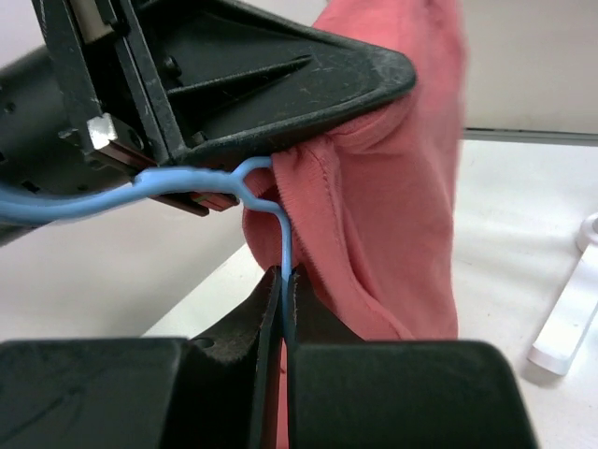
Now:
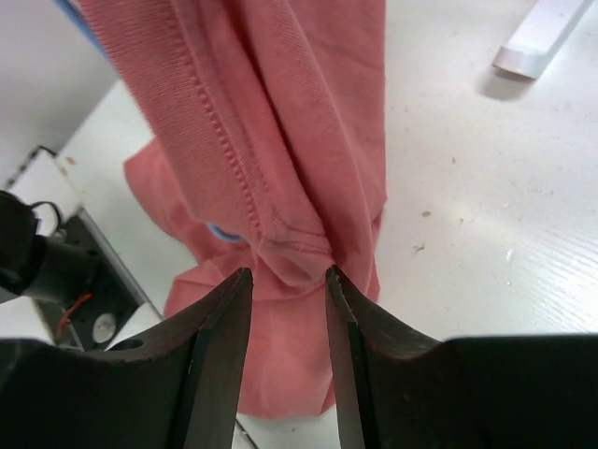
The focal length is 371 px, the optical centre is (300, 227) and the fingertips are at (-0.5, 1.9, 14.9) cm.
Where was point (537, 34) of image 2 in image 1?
[559, 339]
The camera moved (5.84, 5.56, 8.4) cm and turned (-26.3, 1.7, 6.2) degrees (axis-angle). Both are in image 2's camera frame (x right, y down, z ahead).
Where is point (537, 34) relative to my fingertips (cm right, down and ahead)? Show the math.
Same point in image 1: (559, 339)
Lens distortion: small
Without the rotation = (559, 339) rotated by (26.3, -1.7, -6.2) degrees = (541, 138)
Shift in y = 138 - 34 = 104 px
Pixels from centre = 138 - 227 = -89 px
Depth = (focal length * move down - pixels from centre * move ahead) / shift = (371 * 5.56 - (-89) * 8.4) / 104 = (2062.76 - (-747.6)) / 104 = 2810.36 / 104 = 27.0 cm
Right of the camera: about 17.5 cm
Down from the camera: about -14.3 cm
Offset = (right, down, depth) - fingertips = (17.5, -14.3, 27.0) - (-0.5, 1.9, 14.9) = (18.0, -16.2, 12.1) cm
Would closing now pinch that exact spot? no
